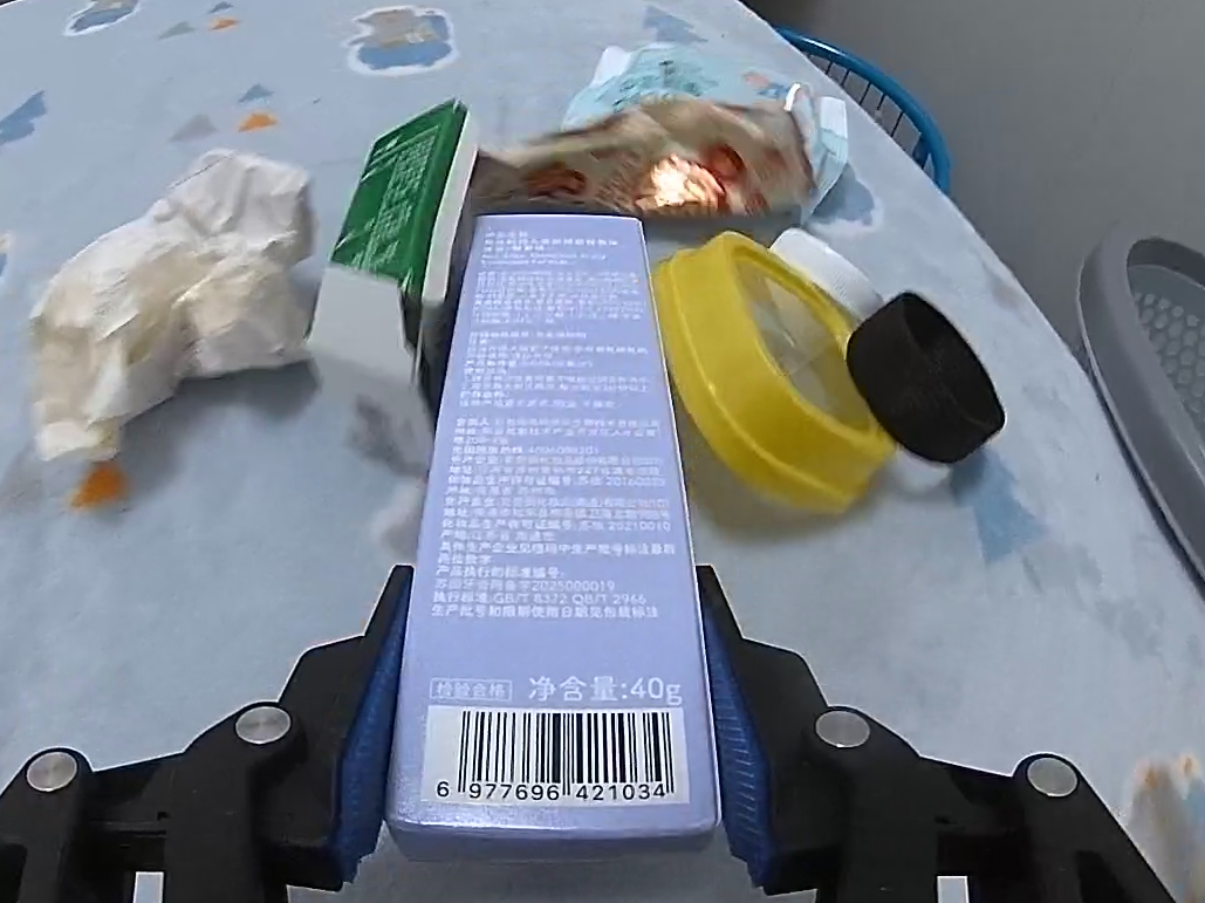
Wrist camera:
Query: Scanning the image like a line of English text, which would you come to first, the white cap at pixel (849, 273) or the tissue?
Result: The tissue.
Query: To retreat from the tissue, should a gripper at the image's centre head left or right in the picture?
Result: Right.
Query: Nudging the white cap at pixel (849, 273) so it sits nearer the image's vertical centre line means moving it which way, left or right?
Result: Left.
